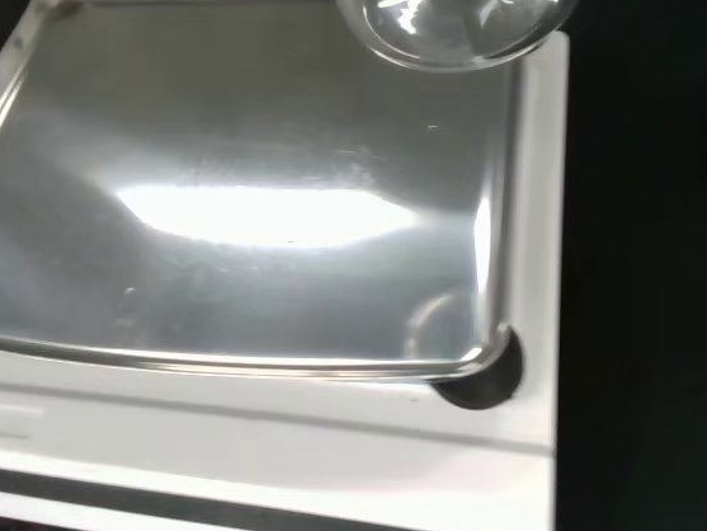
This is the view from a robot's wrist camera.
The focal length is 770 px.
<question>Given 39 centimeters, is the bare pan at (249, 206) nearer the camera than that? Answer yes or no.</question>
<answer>Yes.</answer>
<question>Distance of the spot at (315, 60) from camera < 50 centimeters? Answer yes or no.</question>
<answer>Yes.</answer>
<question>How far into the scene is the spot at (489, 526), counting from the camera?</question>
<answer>Roughly 18.6 centimeters.</answer>
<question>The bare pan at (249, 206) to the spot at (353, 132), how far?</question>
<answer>Roughly 4.1 centimeters.</answer>
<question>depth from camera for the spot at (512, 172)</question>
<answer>Roughly 22.9 centimeters.</answer>
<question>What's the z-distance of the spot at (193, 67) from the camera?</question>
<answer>Roughly 27.4 centimeters.</answer>
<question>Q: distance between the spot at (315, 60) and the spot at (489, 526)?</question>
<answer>Roughly 16.1 centimeters.</answer>
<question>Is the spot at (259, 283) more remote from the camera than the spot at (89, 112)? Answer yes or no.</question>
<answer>No.</answer>
